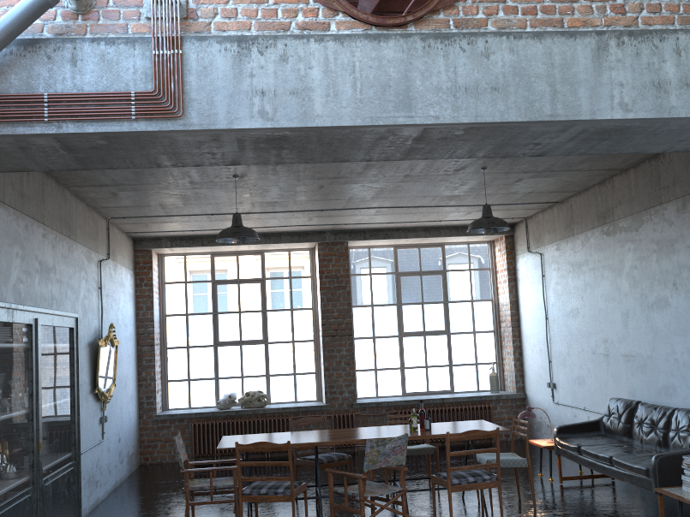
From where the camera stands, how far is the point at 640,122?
5.65 metres

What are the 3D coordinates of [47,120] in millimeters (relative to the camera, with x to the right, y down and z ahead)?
(-1991, -927, 5076)

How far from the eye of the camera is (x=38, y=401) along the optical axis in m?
5.49

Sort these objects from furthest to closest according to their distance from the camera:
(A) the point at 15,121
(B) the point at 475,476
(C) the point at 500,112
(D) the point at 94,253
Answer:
(D) the point at 94,253
(B) the point at 475,476
(C) the point at 500,112
(A) the point at 15,121

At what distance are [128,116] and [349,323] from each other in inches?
346

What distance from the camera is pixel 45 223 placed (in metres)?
7.94

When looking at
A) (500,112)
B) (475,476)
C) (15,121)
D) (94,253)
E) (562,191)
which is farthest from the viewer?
(562,191)

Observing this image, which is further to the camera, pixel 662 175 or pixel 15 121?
pixel 662 175

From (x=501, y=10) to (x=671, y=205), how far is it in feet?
13.2

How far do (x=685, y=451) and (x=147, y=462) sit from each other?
350 inches

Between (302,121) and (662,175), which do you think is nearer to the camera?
(302,121)

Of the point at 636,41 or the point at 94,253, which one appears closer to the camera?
the point at 636,41

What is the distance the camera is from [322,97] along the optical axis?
209 inches

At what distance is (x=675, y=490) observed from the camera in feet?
22.2

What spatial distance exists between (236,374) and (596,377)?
6.47 m

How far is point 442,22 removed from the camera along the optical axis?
18.3 feet

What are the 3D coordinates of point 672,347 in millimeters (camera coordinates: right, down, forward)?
(3701, 1003, 8624)

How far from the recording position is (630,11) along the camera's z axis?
573cm

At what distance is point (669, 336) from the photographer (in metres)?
8.67

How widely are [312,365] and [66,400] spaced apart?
315 inches

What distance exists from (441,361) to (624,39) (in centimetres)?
951

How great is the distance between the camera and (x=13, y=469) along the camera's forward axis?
5.00 meters

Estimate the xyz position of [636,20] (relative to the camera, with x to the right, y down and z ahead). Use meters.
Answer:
(2.18, -1.78, 5.72)
